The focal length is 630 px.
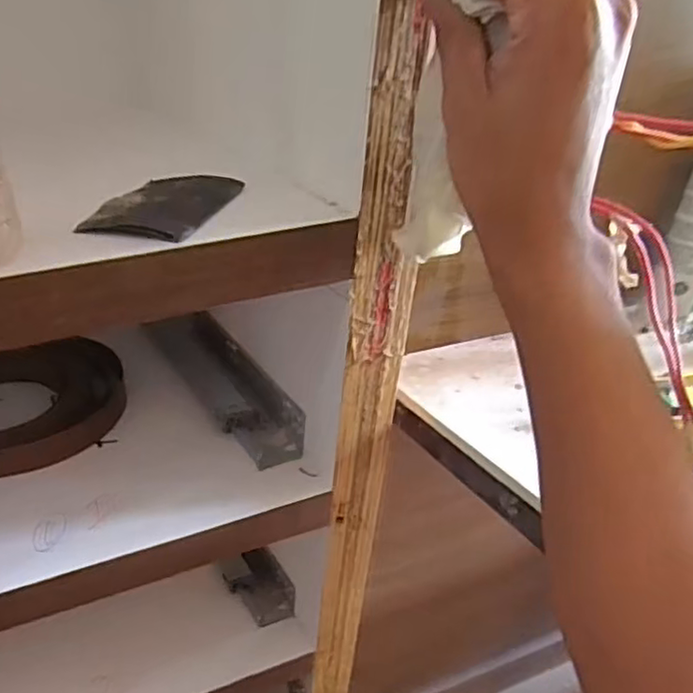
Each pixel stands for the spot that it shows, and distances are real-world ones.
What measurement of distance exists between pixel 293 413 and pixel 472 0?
30.7 centimetres

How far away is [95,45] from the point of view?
57.2cm

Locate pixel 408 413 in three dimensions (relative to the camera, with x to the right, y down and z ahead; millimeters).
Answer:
(46, 61, 536)

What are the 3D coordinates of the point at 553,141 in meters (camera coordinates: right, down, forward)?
(0.083, -0.081, 0.320)

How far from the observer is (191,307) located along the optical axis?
38.0 cm

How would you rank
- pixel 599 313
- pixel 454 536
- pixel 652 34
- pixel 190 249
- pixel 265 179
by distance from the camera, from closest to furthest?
pixel 599 313
pixel 190 249
pixel 265 179
pixel 652 34
pixel 454 536

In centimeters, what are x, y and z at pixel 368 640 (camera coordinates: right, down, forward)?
(3.8, 50.2, 101.6)

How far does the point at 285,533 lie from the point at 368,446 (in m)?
0.100

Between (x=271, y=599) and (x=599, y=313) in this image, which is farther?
(x=271, y=599)

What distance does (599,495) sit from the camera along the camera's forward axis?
30.4cm

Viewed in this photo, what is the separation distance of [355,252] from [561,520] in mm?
205

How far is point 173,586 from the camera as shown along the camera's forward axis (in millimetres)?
643

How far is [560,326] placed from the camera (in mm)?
322

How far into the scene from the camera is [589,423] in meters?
0.312

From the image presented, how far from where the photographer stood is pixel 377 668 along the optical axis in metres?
1.019

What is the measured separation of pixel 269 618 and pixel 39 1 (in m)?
0.598

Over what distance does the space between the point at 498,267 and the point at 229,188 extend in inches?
7.92

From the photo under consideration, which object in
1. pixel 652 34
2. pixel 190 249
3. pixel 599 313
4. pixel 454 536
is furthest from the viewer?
pixel 454 536

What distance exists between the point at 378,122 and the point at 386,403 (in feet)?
0.644

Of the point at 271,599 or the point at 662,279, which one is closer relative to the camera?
the point at 662,279

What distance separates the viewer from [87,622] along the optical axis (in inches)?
23.51

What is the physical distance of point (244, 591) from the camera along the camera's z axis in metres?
0.656

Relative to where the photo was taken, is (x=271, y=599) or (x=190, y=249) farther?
(x=271, y=599)
